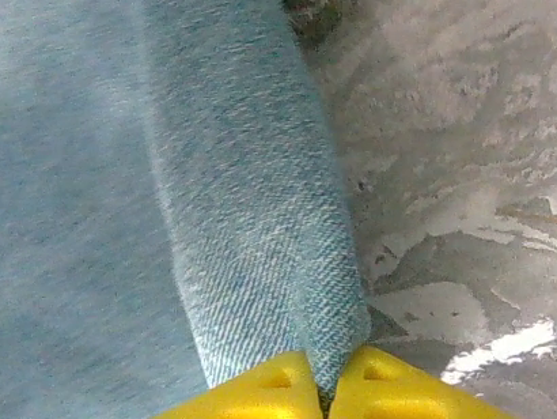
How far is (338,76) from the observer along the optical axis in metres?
0.14

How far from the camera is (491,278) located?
0.14 meters

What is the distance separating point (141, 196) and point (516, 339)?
0.12 m

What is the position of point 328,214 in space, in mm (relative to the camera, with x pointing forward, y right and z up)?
(100, 9, -1)

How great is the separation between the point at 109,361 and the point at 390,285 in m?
0.10

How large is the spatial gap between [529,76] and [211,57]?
0.08m

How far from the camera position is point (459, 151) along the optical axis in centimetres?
13.8

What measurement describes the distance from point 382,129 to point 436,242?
0.04m

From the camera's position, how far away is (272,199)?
10.7 cm

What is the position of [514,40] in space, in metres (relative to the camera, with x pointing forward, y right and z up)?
(0.125, 0.059, 0.042)

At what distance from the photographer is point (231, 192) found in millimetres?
113

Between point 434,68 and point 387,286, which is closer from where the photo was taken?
point 434,68

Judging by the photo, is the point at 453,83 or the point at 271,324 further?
the point at 453,83

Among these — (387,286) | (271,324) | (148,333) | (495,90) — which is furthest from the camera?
(148,333)

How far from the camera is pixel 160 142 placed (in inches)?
4.94

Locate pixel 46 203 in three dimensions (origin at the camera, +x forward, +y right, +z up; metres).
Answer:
(0.187, -0.079, 0.002)

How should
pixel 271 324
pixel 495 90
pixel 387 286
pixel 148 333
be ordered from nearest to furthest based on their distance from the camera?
pixel 271 324 < pixel 495 90 < pixel 387 286 < pixel 148 333

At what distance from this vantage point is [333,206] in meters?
0.10

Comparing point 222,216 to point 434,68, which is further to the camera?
point 434,68

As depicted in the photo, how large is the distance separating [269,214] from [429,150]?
0.188 feet

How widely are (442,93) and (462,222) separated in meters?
0.04

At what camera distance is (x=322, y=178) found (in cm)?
10.4

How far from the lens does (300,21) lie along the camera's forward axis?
14.5 centimetres
